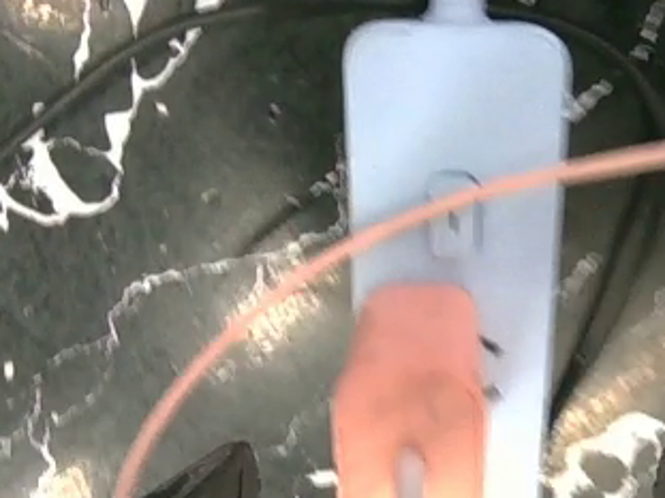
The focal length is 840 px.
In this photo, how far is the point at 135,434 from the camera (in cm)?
23.5

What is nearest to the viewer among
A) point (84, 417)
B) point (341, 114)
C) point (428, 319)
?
point (428, 319)

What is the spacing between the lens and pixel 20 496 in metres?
0.246

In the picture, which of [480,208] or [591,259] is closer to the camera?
[480,208]

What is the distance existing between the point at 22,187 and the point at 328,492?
111 millimetres

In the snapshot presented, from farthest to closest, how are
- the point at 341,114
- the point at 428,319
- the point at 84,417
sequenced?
1. the point at 84,417
2. the point at 341,114
3. the point at 428,319

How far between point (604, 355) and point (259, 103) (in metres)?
0.106

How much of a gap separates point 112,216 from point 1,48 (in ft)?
0.141

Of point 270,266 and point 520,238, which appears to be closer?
point 520,238

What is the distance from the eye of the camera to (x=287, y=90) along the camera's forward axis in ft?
0.655

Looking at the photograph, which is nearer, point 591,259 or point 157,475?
point 591,259

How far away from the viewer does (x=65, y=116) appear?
8.21 inches

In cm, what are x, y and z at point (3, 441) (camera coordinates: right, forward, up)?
(-8.9, 24.1, -5.3)

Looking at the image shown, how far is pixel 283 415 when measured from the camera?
227 mm

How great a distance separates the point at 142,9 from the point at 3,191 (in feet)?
0.185

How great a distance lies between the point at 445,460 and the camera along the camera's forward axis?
146mm

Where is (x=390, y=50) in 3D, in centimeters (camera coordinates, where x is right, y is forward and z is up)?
(1.2, 16.6, 3.8)

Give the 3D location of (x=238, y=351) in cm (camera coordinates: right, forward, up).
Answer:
(-2.4, 22.3, -2.7)

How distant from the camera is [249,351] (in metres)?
0.223

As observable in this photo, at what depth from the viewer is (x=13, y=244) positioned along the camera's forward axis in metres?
0.221

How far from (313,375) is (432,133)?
0.266 feet

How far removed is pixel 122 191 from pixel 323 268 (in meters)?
0.051

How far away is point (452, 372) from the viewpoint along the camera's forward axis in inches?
5.70
